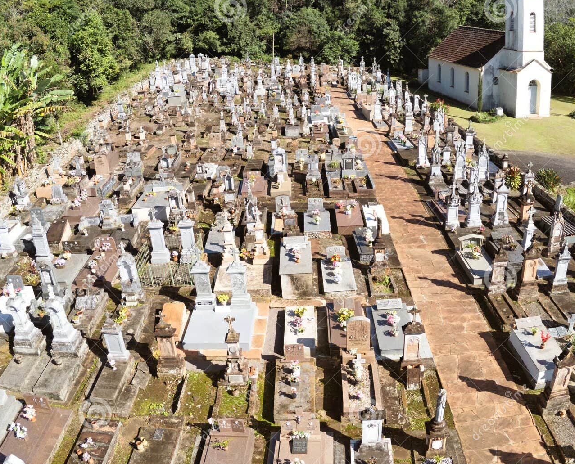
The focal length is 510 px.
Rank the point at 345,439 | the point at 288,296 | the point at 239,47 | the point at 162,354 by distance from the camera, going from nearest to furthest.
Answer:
1. the point at 345,439
2. the point at 162,354
3. the point at 288,296
4. the point at 239,47

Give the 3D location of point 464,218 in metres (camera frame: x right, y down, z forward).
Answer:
(6.62, -0.52, 18.72)

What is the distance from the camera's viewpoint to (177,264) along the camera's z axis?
16450 millimetres

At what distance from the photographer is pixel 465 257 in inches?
635

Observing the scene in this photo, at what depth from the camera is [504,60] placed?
3656 centimetres

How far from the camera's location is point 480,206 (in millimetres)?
18757

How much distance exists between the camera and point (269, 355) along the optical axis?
13.0m

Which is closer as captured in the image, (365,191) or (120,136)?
(365,191)

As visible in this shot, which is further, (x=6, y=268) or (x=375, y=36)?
(x=375, y=36)

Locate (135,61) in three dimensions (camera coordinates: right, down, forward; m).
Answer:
(-14.08, -15.81, 46.82)

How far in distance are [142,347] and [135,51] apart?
38.1m

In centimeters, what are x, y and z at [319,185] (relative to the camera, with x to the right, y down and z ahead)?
(138, -203, 2208)

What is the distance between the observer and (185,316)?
14346mm

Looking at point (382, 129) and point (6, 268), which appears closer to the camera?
point (6, 268)

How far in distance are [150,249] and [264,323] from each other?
5666 millimetres

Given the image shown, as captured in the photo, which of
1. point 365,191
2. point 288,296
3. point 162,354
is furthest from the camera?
point 365,191

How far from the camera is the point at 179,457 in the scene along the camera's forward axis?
410 inches

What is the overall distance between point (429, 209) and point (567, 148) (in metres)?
16.0

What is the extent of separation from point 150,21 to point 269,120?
2468 centimetres

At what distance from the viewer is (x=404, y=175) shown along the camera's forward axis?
78.3 ft

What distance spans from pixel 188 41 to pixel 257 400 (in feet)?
154

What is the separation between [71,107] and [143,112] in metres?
4.58

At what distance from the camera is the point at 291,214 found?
1907cm
